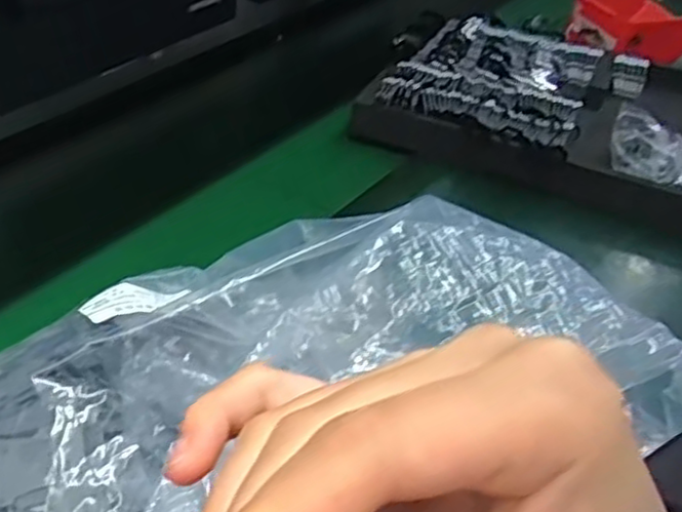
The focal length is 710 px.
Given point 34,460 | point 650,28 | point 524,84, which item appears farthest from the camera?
point 650,28

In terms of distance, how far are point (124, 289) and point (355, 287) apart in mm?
174

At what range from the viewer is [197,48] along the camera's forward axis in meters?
0.925

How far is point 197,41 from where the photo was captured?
0.911 metres

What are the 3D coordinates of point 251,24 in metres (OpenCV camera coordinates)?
(-0.121, -0.303, 0.958)

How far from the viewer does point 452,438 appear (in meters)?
0.112

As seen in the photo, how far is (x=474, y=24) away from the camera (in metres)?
0.880

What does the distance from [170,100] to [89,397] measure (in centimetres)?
69.7

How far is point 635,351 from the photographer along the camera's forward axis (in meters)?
0.282

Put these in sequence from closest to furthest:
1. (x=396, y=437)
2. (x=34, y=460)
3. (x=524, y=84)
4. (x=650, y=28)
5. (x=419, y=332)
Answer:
(x=396, y=437), (x=419, y=332), (x=34, y=460), (x=524, y=84), (x=650, y=28)

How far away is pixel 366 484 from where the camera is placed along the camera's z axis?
0.106 meters

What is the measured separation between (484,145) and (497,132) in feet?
0.052

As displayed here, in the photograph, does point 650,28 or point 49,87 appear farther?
point 650,28

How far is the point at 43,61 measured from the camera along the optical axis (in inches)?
26.10

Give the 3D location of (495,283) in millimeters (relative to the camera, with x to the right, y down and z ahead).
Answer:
(61, 12, 293)

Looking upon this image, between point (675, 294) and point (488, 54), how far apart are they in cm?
31.4

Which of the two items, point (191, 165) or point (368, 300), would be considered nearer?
point (368, 300)

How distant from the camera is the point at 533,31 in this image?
0.885 meters

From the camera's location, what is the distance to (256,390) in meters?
0.158

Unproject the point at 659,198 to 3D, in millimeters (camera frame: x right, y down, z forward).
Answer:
(284, -48, 687)

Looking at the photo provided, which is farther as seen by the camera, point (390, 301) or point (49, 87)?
point (49, 87)

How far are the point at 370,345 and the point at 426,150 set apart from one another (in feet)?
1.504

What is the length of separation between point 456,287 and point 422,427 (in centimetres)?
18.4
